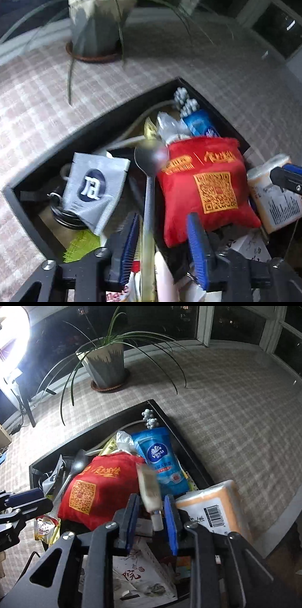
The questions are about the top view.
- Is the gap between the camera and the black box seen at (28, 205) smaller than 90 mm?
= no
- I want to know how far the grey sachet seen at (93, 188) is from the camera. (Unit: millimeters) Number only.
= 177
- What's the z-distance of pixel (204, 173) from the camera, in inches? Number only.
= 6.5
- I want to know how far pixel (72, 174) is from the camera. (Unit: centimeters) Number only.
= 19.1
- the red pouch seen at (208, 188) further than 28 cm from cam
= no
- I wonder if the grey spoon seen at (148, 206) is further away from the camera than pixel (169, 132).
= no
